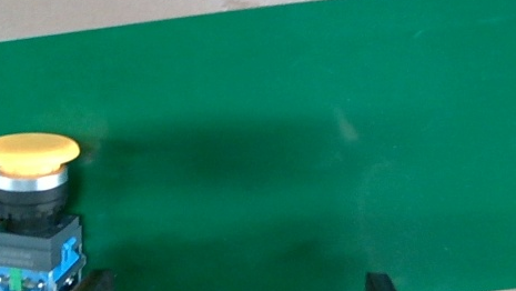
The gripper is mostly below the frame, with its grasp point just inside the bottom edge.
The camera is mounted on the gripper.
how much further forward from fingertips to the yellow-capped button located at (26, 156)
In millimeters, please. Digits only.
25
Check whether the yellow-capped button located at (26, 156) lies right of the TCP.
No.
